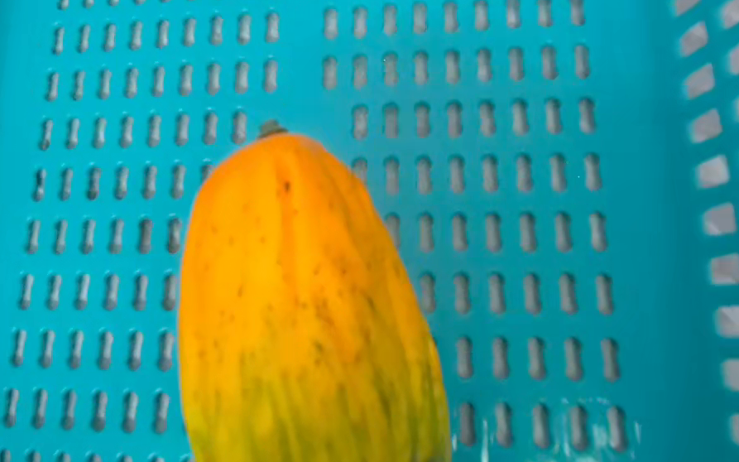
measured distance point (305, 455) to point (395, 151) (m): 0.106
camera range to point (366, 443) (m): 0.078
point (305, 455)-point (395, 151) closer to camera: point (305, 455)
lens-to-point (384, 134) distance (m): 0.168
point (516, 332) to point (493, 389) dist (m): 0.016
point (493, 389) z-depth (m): 0.159
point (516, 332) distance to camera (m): 0.160
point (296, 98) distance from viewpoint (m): 0.170
